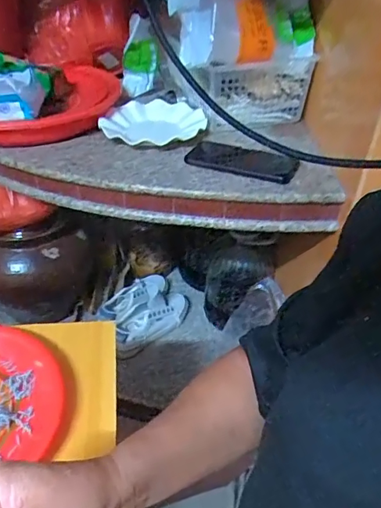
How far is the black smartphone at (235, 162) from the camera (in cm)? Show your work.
Edge pixels: (189, 151), (295, 173)
True span across the view ≈ 17.0 cm
Span in the image = √((295 - 189)² + (173 - 151)²) = 108 px
Focal length ≈ 460 px
Distance from the camera = focal length · true span / span in the image = 460 · 17.0 / 108 = 72.4 cm
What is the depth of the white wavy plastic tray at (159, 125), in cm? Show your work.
Edge pixels: (97, 122), (207, 122)
True span across the view ≈ 19.6 cm
Span in the image = 207 - 97 = 110 px
Distance from the camera = focal length · true span / span in the image = 460 · 19.6 / 110 = 82.0 cm
